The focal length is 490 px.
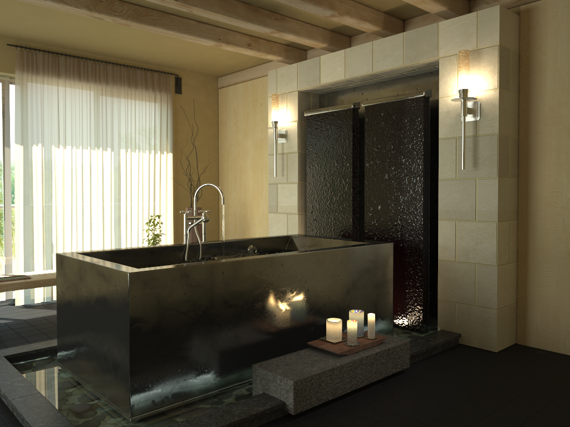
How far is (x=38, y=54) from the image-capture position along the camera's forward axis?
499 centimetres

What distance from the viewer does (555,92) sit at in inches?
136

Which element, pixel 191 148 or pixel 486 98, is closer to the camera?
pixel 486 98

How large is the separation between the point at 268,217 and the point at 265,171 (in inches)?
21.4

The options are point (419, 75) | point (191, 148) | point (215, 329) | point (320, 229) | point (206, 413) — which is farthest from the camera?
point (191, 148)

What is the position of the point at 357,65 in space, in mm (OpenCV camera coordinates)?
(639, -1239, 4344)

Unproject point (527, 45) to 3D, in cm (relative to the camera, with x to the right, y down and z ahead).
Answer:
(177, -117, 359)

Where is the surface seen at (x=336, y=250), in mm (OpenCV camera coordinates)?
(349, 302, 3349)

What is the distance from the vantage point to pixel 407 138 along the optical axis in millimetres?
3998

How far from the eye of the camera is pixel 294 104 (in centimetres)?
495

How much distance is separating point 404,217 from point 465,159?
74 cm

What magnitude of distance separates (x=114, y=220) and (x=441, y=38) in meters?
3.87

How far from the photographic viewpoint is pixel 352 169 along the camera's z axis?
4435 mm

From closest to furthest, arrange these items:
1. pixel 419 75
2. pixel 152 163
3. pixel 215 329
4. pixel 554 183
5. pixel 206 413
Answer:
pixel 206 413, pixel 215 329, pixel 554 183, pixel 419 75, pixel 152 163

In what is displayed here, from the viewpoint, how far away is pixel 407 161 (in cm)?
400

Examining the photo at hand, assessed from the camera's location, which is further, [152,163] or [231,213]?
[231,213]

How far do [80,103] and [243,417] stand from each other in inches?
163

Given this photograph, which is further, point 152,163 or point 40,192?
point 152,163

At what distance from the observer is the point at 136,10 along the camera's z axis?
398cm

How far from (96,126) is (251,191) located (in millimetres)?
1900

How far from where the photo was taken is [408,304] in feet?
13.2

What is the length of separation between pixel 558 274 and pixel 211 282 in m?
2.45

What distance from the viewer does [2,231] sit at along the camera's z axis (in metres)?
4.99
